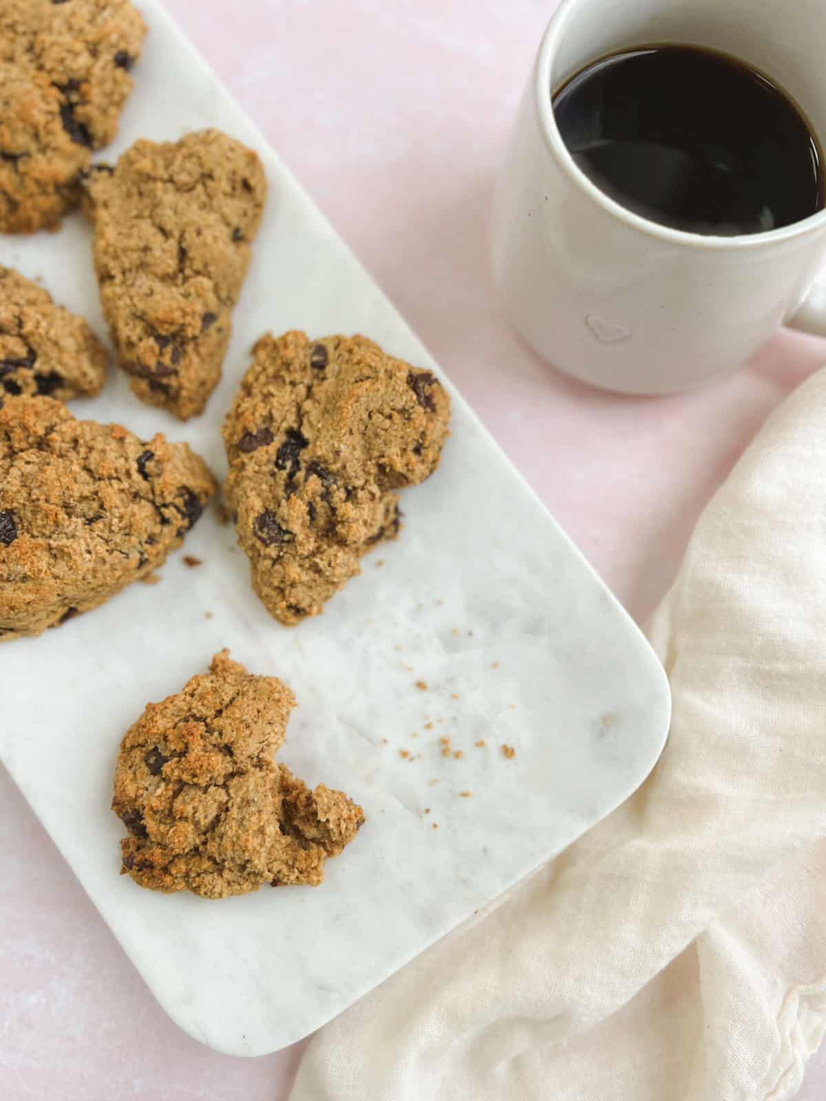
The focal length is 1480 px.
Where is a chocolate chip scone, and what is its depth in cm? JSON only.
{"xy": [324, 460], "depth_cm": 44.7}
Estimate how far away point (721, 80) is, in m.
0.44
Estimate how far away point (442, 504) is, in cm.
46.8
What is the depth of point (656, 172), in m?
0.43
